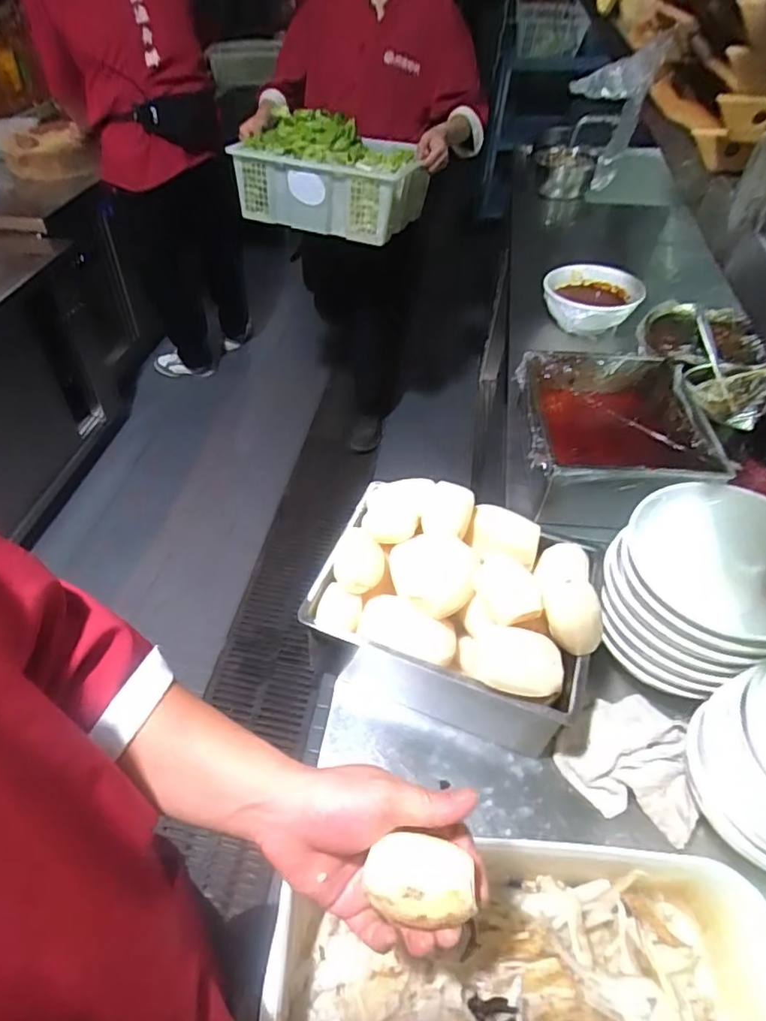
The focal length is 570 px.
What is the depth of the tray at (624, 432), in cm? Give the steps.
Opposite edges: (523, 464), (734, 464)
Real span: about 33.7 cm
Apparent span = 734 - 523 = 211 px
Depth = focal length * real span / apparent span = 570 * 33.7 / 211 = 91.0 cm
